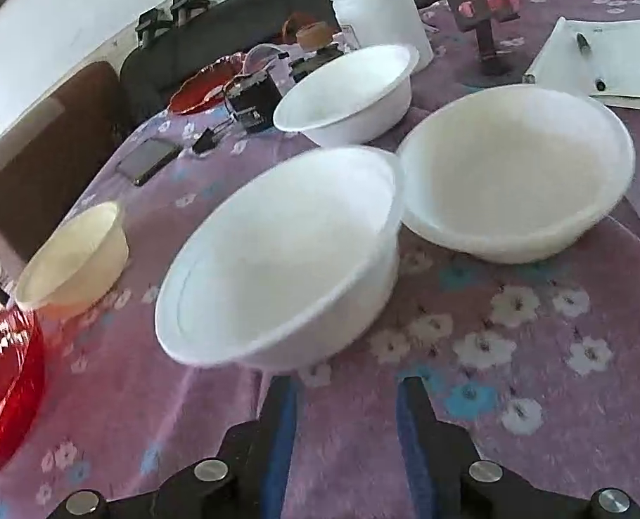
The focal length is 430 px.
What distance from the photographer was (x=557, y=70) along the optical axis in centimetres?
30.2

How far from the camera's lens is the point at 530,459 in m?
0.141

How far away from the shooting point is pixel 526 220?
0.702ft

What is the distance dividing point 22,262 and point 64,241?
1135 millimetres

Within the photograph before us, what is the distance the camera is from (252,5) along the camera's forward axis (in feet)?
4.549

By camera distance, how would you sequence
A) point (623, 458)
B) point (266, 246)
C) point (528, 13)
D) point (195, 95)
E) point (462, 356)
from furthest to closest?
point (195, 95) > point (528, 13) > point (266, 246) > point (462, 356) > point (623, 458)

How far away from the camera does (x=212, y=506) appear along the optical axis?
2.75 inches

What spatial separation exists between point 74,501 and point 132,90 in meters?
1.859

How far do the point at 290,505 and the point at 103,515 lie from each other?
0.127 metres

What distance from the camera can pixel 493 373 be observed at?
0.174 meters

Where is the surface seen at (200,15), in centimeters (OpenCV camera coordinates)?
(-48.4, -97.6, 148.1)

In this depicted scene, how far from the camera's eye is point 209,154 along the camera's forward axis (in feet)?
1.617

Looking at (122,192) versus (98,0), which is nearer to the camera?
(122,192)

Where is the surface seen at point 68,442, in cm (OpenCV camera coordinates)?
(-18.6, 13.1, 25.7)

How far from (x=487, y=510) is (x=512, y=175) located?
0.208 meters

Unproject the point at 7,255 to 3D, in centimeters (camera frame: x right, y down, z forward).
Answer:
(-111.6, -2.5, 124.8)

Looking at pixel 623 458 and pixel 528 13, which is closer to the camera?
pixel 623 458

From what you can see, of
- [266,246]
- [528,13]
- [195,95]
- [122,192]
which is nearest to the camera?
[266,246]

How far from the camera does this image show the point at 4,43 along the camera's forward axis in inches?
65.02

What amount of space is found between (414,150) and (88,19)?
2.077 metres

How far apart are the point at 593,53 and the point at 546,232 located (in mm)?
279

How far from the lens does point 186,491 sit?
71mm

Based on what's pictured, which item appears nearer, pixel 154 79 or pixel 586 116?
pixel 586 116
